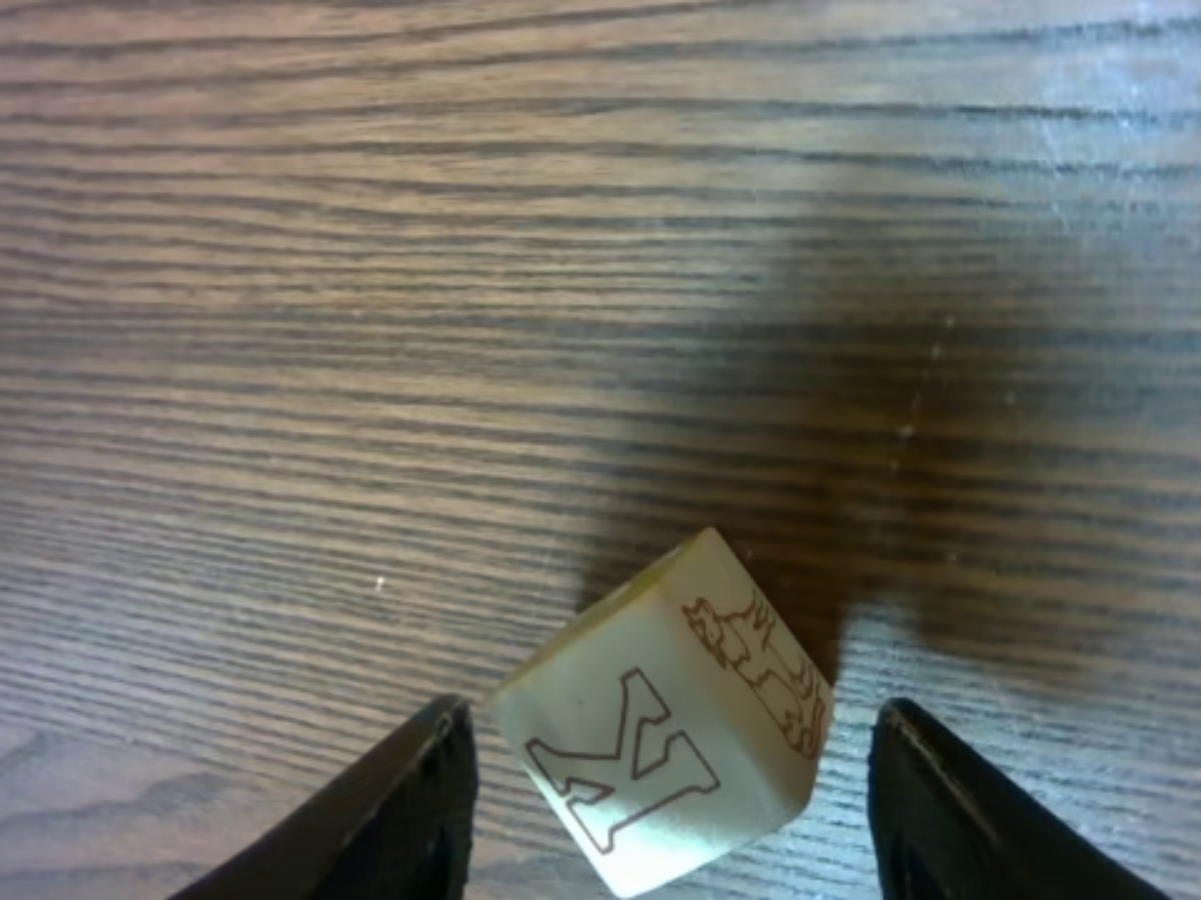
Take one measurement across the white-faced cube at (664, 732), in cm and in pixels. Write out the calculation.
Actual size ≈ 3.9 cm
Endpoints: (557, 809), (795, 639)
Size in the image = √((795 - 557)² + (809 - 639)²) = 292 px
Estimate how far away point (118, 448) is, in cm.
15.2
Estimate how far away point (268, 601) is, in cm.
14.7
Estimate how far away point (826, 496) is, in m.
0.11
